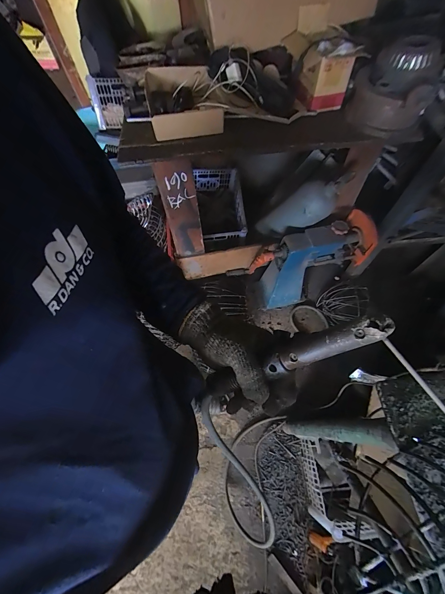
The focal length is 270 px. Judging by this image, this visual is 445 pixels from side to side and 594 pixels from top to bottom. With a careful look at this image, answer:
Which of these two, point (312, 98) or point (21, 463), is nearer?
point (21, 463)

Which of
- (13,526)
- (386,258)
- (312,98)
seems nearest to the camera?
(13,526)

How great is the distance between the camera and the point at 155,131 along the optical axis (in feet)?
2.566

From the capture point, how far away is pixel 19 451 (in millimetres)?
153

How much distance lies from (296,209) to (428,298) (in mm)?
890

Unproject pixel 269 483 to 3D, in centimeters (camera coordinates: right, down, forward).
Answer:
(18.4, 73.2, 105.8)

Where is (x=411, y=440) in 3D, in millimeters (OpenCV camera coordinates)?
(232, 177, 331)

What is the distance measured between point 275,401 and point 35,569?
229 mm

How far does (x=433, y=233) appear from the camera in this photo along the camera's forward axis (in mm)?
1093

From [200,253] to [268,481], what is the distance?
0.984 meters

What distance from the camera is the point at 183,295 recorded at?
1.135 ft

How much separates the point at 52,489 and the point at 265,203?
1686 mm

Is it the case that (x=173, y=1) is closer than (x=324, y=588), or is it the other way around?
(x=324, y=588)

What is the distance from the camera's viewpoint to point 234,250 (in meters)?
1.233

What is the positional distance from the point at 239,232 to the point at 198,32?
2.717 ft

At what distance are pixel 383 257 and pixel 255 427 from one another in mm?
1066

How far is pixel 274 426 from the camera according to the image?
1.140 m

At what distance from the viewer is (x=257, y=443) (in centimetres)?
112.6

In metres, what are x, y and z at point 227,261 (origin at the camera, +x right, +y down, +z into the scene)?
(0.023, -0.170, 1.303)

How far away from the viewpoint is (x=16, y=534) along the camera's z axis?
15.3 cm

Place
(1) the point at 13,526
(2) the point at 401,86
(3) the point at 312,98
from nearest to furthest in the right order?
(1) the point at 13,526 < (2) the point at 401,86 < (3) the point at 312,98

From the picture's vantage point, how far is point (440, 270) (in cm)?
126.3

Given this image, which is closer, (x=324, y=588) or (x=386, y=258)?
(x=324, y=588)
